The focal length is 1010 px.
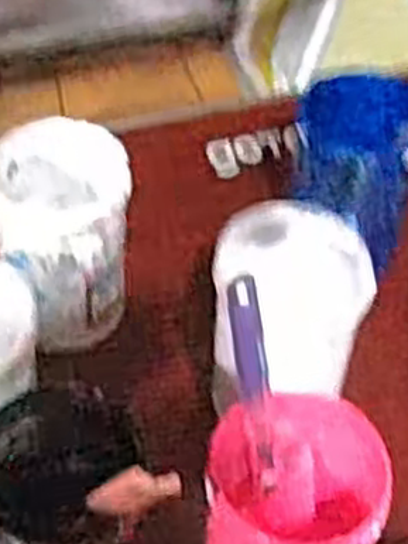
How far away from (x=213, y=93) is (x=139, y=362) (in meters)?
1.057

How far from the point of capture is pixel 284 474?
23.49 inches

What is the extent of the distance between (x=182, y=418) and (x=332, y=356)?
14.1 cm

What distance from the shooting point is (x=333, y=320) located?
0.662 meters

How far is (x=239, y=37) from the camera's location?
1.735m

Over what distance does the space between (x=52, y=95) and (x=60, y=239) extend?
3.569ft

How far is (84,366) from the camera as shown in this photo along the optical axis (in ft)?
2.384

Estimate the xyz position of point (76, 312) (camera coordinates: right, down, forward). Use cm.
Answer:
(-8.9, 2.8, 71.8)

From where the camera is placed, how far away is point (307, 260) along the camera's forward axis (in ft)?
2.178

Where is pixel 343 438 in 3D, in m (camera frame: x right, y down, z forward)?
(0.077, 0.091, 0.581)

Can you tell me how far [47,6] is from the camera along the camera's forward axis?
71.08 inches

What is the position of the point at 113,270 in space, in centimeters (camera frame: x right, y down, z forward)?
(-6.4, -0.2, 71.9)

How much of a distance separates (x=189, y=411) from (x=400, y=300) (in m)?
0.212

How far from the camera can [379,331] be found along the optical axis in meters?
0.850

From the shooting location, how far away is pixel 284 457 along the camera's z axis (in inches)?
23.35

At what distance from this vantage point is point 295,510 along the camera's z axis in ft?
2.000
